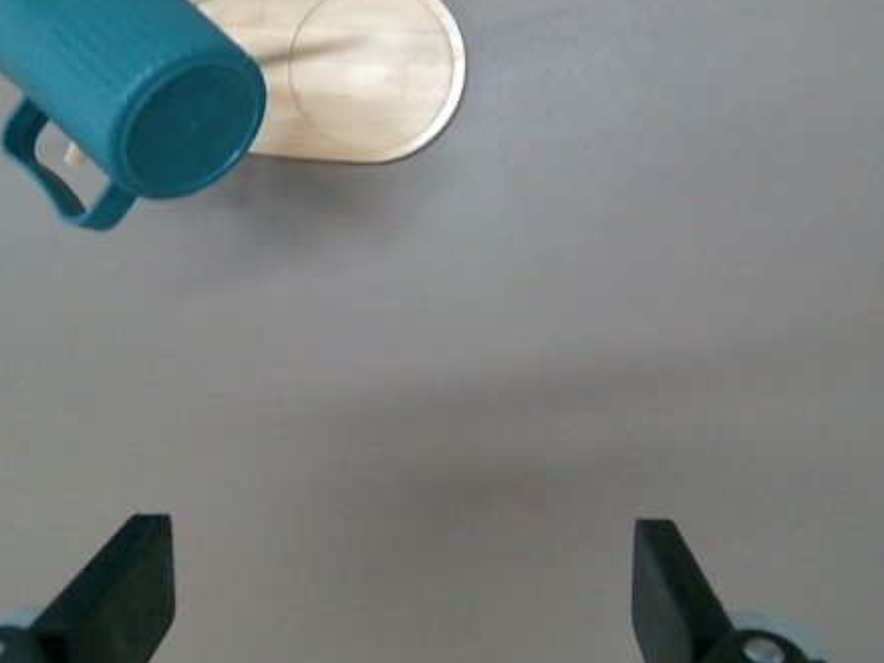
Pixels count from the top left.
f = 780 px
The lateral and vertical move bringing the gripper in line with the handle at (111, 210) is 6.4 in to the left and 2.2 in up.
